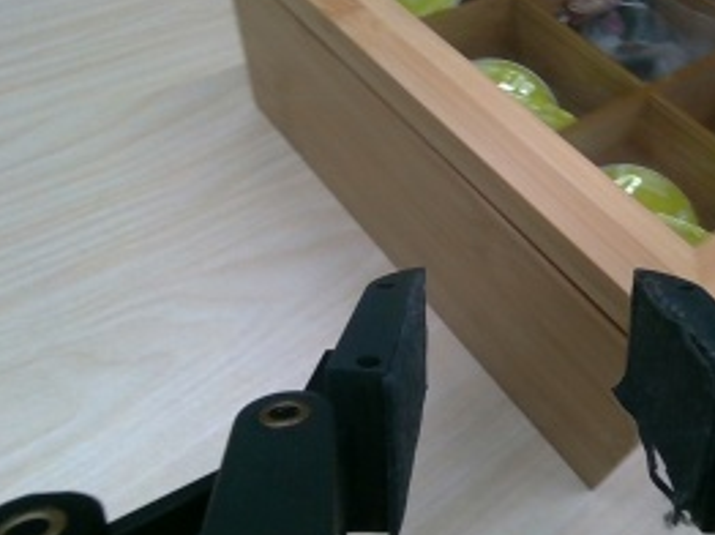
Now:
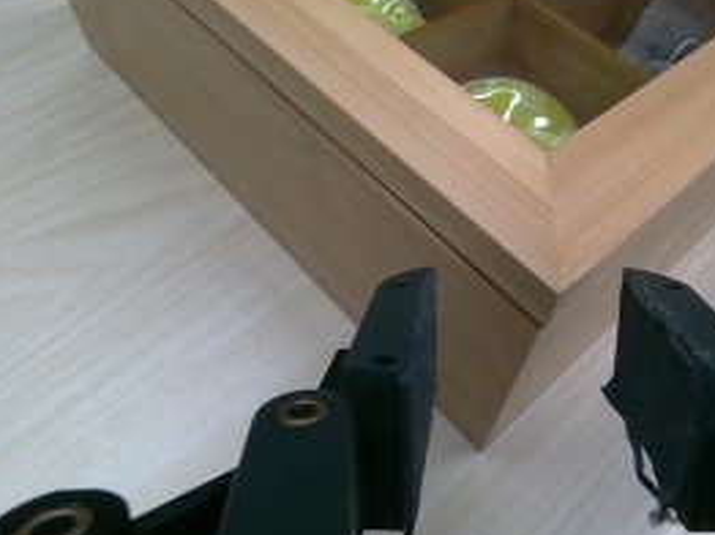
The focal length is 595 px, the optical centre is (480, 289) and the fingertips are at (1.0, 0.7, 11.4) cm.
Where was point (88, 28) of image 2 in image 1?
[259, 89]
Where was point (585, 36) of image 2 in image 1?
[704, 131]
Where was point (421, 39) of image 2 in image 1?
[573, 133]
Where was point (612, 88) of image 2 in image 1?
out of view
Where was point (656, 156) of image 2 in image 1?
out of view
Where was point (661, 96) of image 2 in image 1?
out of view
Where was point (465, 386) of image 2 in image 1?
[588, 430]
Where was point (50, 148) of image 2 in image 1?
[225, 193]
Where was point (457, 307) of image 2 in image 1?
[586, 350]
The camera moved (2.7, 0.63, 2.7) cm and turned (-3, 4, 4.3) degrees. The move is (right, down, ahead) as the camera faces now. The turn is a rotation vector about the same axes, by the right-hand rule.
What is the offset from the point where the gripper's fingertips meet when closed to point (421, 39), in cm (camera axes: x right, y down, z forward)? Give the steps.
In image 1: (573, 133)
Lens distortion: small
With the camera's turn undone = (573, 133) rotated by (3, -4, -4.3) degrees = (519, 96)
Shift in x = 519 - 421 = 98 px
Pixels from centre = 519 - 480 = 39 px
Depth = (focal length * move right - pixels from centre * move ahead) / shift = (595 * 2.7 - 39 * 2.7) / 98 = (1606.5 - 105.3) / 98 = 1501.2 / 98 = 15.3 cm
Right of the camera = (x - centre x) * depth / focal length = (421 - 480) * 15.3 / 595 = -1.5 cm
Down from the camera = (y - centre y) * depth / focal length = (39 - 289) * 15.3 / 595 = -6.4 cm
From the fingertips = (right, down, depth) - fingertips = (-1.5, -6.4, 15.3) - (1.0, 0.7, 11.4) = (-2.5, -7.1, 3.9) cm
Between the fingers? no
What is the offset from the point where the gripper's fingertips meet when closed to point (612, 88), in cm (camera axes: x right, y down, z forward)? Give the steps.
In image 1: out of view, so can't triangulate
Estimated depth ~ 16.3 cm
Right of the camera = (x - centre x) * depth / focal length = (612 - 480) * 16.3 / 595 = 3.6 cm
Down from the camera = (y - centre y) * depth / focal length = (88 - 289) * 16.3 / 595 = -5.5 cm
From the fingertips = (right, down, depth) - fingertips = (3.6, -5.5, 16.3) - (1.0, 0.7, 11.4) = (2.6, -6.2, 4.9) cm
Between the fingers? no
